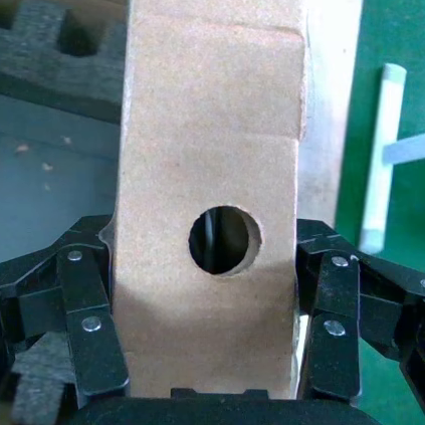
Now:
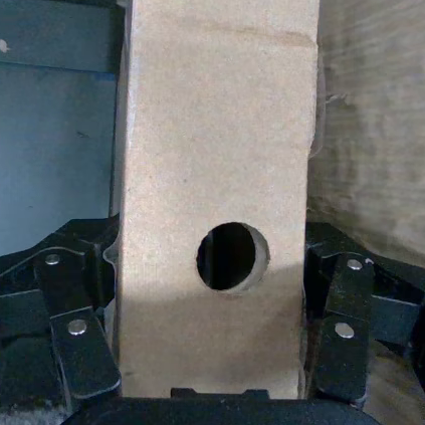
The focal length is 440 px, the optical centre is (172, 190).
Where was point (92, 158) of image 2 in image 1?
[104, 209]
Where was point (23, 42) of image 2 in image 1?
[78, 139]
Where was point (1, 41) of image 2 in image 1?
[66, 137]
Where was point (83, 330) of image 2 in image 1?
on the gripper
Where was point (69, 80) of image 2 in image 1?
[99, 163]
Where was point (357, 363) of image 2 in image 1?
on the gripper
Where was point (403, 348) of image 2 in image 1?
on the gripper
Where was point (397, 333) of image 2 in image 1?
on the gripper
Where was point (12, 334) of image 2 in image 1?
on the gripper
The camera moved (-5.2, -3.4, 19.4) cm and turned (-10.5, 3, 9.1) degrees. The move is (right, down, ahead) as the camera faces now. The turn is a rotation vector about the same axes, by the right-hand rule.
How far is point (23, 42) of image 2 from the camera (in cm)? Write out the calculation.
Match in image 1: (78, 139)
Lens distortion: small
Without the rotation = (78, 139) rotated by (10.5, -3, -9.1) degrees = (36, 72)
Shift in y = 72 - 42 = 30 px
Pixels from centre = 72 - 190 = -118 px
Depth = (focal length * move down - pixels from centre * move ahead) / shift = (440 * (-3.4) - (-118) * 19.4) / 30 = (-1496 - (-2289.2)) / 30 = 793.2 / 30 = 26.4 cm
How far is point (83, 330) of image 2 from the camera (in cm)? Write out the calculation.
Match in image 1: it moves with the camera, so can't triangulate
Estimated depth ~ 8.9 cm
